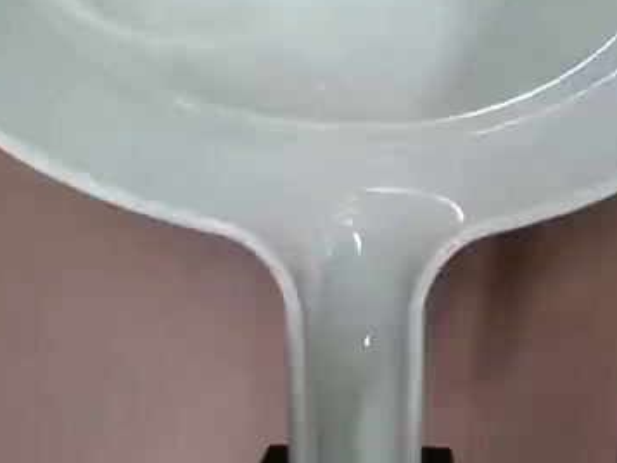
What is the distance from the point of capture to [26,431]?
267 millimetres

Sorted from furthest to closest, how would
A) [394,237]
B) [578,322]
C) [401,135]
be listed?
1. [578,322]
2. [401,135]
3. [394,237]

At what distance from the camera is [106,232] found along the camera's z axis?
0.806 ft

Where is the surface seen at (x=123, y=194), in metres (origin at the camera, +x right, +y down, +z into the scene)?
(-0.037, -0.007, 0.143)

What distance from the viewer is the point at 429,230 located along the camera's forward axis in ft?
0.49

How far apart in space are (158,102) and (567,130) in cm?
10.2

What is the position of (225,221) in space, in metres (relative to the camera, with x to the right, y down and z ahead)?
(-0.017, -0.002, 0.145)

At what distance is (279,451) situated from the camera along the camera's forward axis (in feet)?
0.47

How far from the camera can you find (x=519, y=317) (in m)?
0.23

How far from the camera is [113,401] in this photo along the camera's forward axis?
259 millimetres

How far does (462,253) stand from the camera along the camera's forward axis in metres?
0.23

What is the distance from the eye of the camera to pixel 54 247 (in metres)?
0.25

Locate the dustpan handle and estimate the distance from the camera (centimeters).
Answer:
[356, 413], 14.0 centimeters

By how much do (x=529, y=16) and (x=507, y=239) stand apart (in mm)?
80

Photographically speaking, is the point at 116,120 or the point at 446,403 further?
the point at 446,403

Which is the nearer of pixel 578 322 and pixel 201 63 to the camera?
pixel 201 63

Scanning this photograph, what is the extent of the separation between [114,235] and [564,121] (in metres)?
0.16

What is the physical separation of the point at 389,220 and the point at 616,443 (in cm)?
15.2
